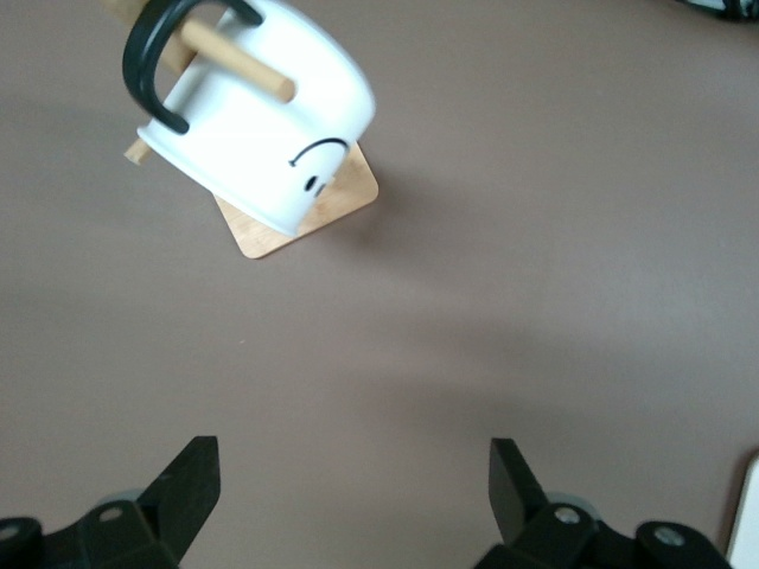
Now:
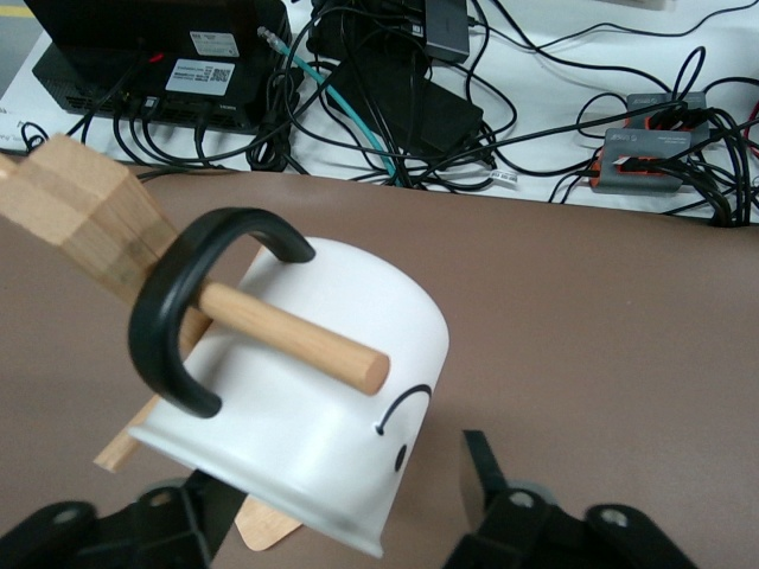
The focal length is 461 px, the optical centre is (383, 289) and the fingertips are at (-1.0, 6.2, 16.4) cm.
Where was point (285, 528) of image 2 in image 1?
[272, 244]
